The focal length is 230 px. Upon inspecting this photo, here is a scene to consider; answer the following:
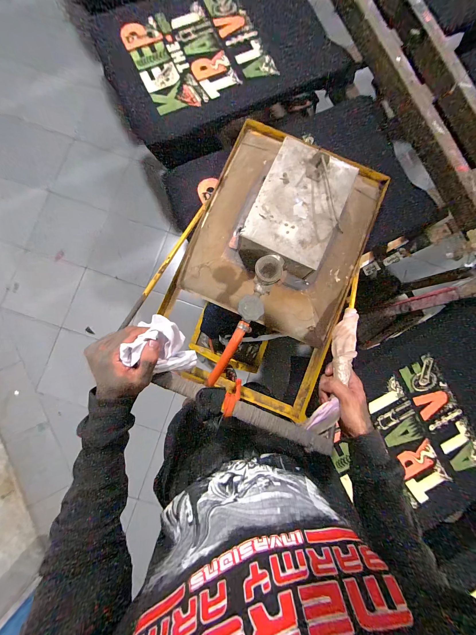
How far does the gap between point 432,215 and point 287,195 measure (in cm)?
52.7

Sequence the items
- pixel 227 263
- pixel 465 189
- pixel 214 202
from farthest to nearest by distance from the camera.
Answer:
pixel 465 189 > pixel 214 202 > pixel 227 263

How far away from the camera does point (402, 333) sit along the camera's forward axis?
2.392 feet

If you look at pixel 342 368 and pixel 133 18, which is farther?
pixel 133 18

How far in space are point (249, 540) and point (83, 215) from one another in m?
1.689

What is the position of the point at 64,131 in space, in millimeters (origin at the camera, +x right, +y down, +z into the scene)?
(-1020, -1089, 1350)

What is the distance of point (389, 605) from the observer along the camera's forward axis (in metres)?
0.170

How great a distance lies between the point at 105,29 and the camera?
22.61 inches

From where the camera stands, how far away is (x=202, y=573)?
8.37 inches

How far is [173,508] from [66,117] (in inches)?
79.95

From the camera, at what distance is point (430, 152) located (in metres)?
0.597

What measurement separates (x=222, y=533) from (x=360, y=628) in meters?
0.132

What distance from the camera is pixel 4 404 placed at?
50.72 inches

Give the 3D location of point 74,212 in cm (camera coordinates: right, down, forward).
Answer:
(-96.1, -61.4, 135.2)

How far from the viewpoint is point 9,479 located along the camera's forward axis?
1265 millimetres

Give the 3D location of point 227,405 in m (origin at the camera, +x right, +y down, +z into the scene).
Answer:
(-0.016, 0.131, 0.345)

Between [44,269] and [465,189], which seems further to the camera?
[44,269]

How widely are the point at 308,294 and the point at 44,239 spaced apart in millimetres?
1581

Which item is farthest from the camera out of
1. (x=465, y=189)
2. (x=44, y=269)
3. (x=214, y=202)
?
(x=44, y=269)

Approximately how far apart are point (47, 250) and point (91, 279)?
0.885 feet

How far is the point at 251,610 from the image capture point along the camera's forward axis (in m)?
0.171

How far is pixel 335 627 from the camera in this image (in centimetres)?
15.5

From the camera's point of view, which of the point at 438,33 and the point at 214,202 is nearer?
the point at 214,202
